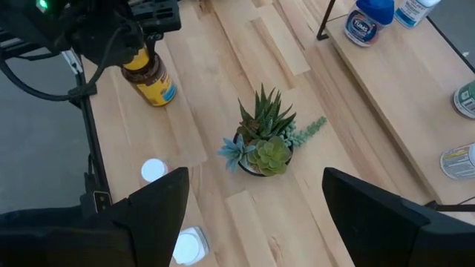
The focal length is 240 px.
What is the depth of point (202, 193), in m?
0.449
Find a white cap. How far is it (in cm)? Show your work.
Position in the image: (154, 167)
Edge pixels: (141, 176), (163, 163)
Apparent span = √((163 − 141)² + (176 − 163)²) = 26 px
Actual span ≈ 4.0 cm
Depth = focal length × actual span ÷ apparent span = 240 × 4.0 ÷ 26 = 36.9 cm
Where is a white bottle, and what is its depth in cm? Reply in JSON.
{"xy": [413, 15], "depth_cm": 46.1}
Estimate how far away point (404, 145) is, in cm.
41.5
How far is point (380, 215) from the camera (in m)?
0.071
